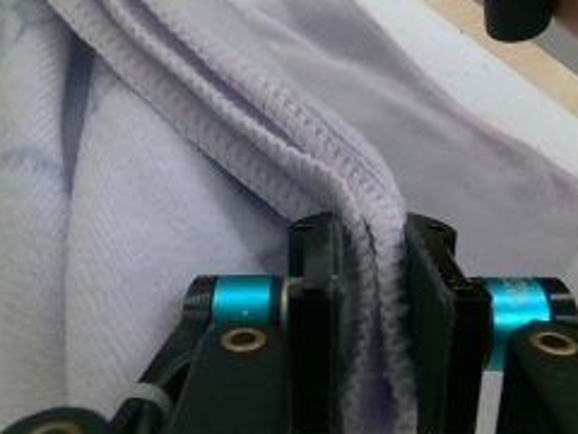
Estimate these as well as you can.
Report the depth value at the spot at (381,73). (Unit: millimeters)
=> 271 millimeters
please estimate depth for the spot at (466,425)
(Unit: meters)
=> 0.076 meters
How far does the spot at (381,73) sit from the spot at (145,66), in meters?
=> 0.165 meters
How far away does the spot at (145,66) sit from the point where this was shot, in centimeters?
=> 13.4 centimeters
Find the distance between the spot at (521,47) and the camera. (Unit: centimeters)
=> 38.4 centimeters
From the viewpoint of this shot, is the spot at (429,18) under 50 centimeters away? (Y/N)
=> Y
